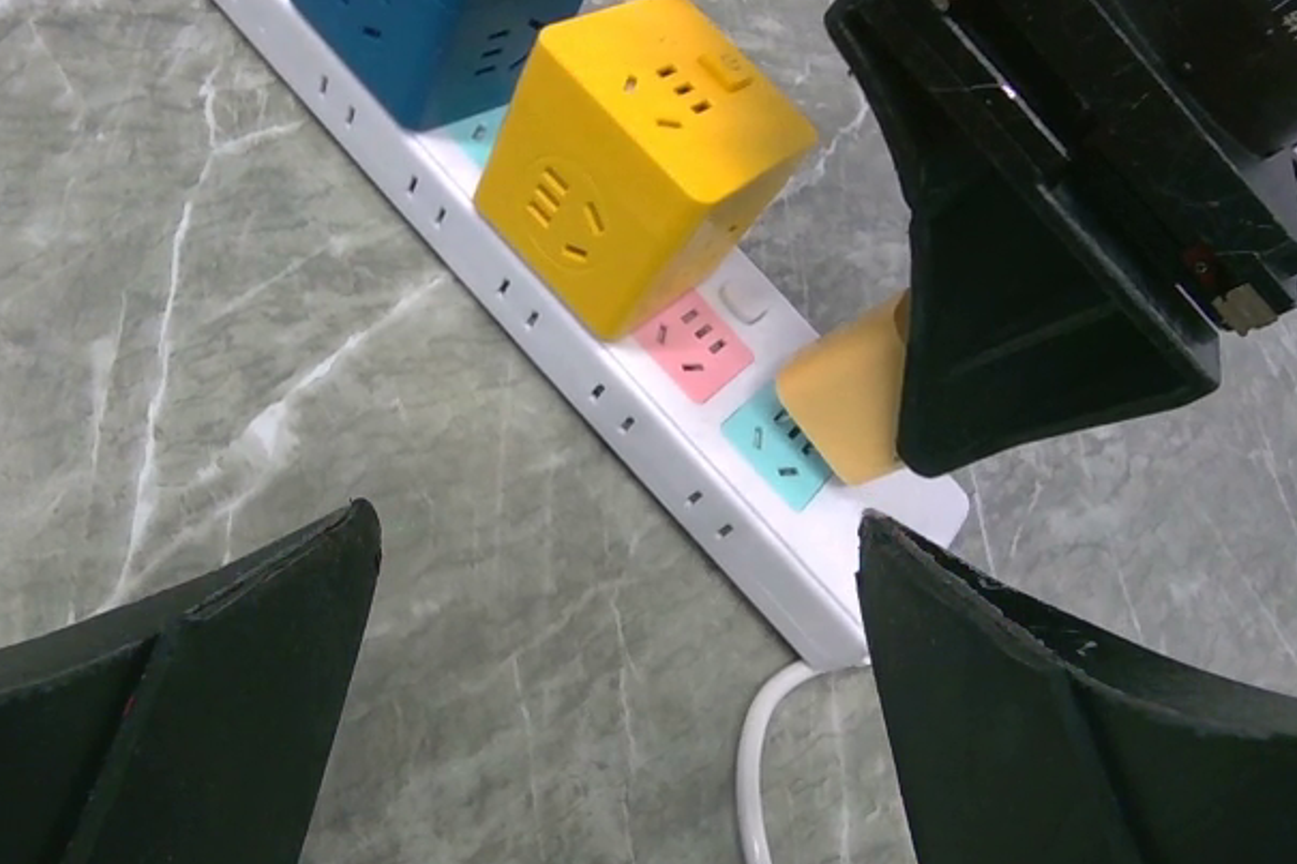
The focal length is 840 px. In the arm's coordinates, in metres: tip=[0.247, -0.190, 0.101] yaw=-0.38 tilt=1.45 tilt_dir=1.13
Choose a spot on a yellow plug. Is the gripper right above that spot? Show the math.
Yellow plug: pixel (839, 391)
Going straight down, the gripper lands at: (471, 657)
Gap right in the picture ≈ 0.073 m
Gap up in the picture ≈ 0.066 m
Picture right, in the arm's axes = (cos(yaw), sin(yaw)) = (cos(-0.38), sin(-0.38)) = (0.929, -0.371)
Picture up, in the arm's axes = (-sin(yaw), cos(yaw)) = (0.371, 0.929)
Move = gap right × picture right + gap up × picture up = 0.073 × (0.929, -0.371) + 0.066 × (0.371, 0.929) = (0.092, 0.034) m
New position = tip + move = (0.247, -0.190) + (0.092, 0.034) = (0.339, -0.156) m
Length of the move = √(0.092² + 0.034²) = 0.098 m
Lined up (within 0.02 m)? 0.098 ≥ 0.02, so no
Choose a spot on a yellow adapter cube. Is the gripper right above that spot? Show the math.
Yellow adapter cube: pixel (644, 146)
Going straight down, the gripper lands at: (471, 657)
Gap right in the picture ≈ -0.001 m
Gap up in the picture ≈ 0.092 m
Picture right, in the arm's axes = (cos(yaw), sin(yaw)) = (cos(-0.38), sin(-0.38)) = (0.929, -0.371)
Picture up, in the arm's axes = (-sin(yaw), cos(yaw)) = (0.371, 0.929)
Move = gap right × picture right + gap up × picture up = -0.001 × (0.929, -0.371) + 0.092 × (0.371, 0.929) = (0.033, 0.086) m
New position = tip + move = (0.247, -0.190) + (0.033, 0.086) = (0.280, -0.104) m
Length of the move = √(0.033² + 0.086²) = 0.092 m
Lined up (within 0.02 m)? 0.092 ≥ 0.02, so no
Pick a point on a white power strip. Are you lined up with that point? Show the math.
White power strip: pixel (792, 558)
Going straight down, the gripper lands at: (471, 657)
Gap right in the picture ≈ 0.077 m
Gap up in the picture ≈ 0.029 m
Picture right, in the arm's axes = (cos(yaw), sin(yaw)) = (cos(-0.38), sin(-0.38)) = (0.929, -0.371)
Picture up, in the arm's axes = (-sin(yaw), cos(yaw)) = (0.371, 0.929)
Move = gap right × picture right + gap up × picture up = 0.077 × (0.929, -0.371) + 0.029 × (0.371, 0.929) = (0.082, -0.002) m
New position = tip + move = (0.247, -0.190) + (0.082, -0.002) = (0.329, -0.192) m
Length of the move = √(0.082² + (-0.002)²) = 0.082 m
Lined up (within 0.02 m)? 0.082 ≥ 0.02, so no
